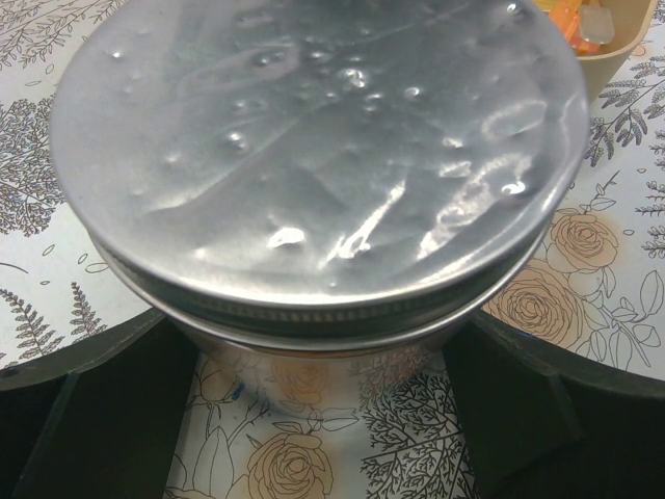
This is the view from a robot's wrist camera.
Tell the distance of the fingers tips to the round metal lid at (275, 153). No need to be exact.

About 95 millimeters.

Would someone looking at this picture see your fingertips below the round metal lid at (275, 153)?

Yes.

